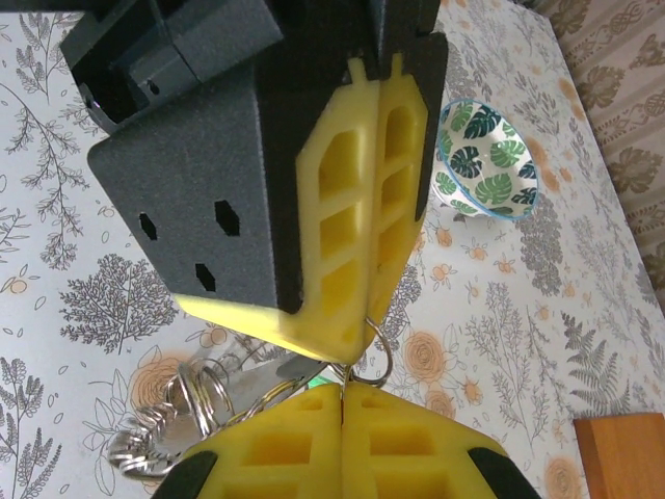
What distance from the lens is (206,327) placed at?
26.2 cm

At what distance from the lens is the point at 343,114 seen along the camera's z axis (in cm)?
6.0

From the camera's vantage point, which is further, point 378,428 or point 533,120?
point 533,120

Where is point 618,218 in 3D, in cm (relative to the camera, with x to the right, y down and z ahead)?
(38.5, -4.1, 54.6)

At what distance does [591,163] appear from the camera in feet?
1.847

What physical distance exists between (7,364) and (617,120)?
734 mm

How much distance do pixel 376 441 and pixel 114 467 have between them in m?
0.211

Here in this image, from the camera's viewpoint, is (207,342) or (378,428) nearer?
(378,428)

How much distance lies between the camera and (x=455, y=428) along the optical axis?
6.8 centimetres

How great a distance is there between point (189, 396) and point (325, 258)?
0.200 meters

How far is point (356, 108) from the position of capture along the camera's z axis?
0.062 metres

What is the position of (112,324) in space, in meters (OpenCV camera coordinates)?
(-0.132, 0.045, 0.239)

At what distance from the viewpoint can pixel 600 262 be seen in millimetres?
489

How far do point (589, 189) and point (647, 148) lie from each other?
10.7cm

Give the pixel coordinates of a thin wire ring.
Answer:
(376, 349)

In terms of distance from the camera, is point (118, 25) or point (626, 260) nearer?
point (118, 25)

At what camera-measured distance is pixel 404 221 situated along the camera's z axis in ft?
0.296

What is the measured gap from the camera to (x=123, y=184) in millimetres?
76
